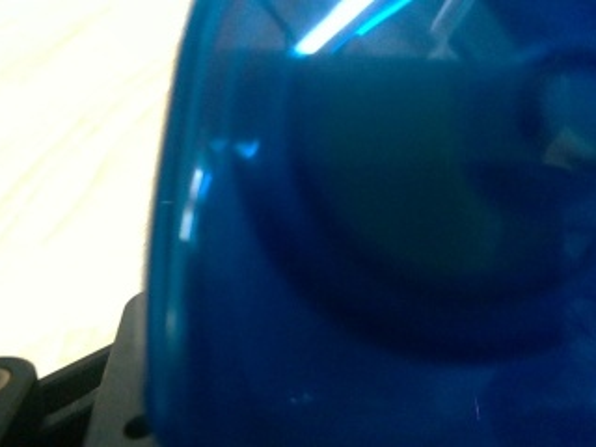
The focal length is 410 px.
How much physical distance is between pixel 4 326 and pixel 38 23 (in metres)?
0.162

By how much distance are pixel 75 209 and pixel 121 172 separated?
29 mm

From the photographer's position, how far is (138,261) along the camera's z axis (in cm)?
19.1

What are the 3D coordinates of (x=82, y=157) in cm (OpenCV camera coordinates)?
(-10.9, -3.3, 20.3)

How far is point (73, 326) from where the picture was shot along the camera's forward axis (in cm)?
18.6

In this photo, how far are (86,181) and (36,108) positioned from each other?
5.1cm

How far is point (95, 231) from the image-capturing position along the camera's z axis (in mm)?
195

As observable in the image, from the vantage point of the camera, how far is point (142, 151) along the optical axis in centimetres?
20.2

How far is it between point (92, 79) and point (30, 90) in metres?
0.033

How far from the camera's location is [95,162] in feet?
0.662

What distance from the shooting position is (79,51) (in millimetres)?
215

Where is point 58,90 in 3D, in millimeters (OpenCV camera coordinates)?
(-126, -70, 211)

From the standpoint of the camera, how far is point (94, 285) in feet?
0.621

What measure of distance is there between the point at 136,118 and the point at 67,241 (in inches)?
2.75

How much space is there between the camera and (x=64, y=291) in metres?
0.189

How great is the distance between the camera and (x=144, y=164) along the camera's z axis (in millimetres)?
201

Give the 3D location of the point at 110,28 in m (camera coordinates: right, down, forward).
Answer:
(-0.102, -0.106, 0.217)
